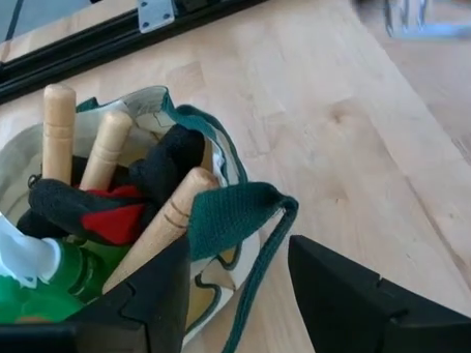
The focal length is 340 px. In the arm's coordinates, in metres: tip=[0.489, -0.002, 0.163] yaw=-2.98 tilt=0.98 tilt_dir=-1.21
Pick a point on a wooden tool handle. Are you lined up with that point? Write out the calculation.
Wooden tool handle: at (116, 120)
Going straight down, the gripper lands at: (287, 339)
Gap right in the image ~ -0.060 m
Gap up in the image ~ 0.081 m
Image right, in the arm's axes = (cos(yaw), sin(yaw)) = (cos(-2.98), sin(-2.98)) = (-0.987, -0.161)
Image up, in the arm's axes = (-sin(yaw), cos(yaw)) = (0.161, -0.987)
Move = gap right * image right + gap up * image up = -0.060 * (-0.987, -0.161) + 0.081 * (0.161, -0.987) = (0.072, -0.070) m
Goal = tip + move = (0.489, -0.002) + (0.072, -0.070) = (0.561, -0.072) m
Distance to move = sqrt(0.072**2 + (-0.070)**2) = 0.100 m
Lined up (within 0.02 m)? 0.100 >= 0.02, so no
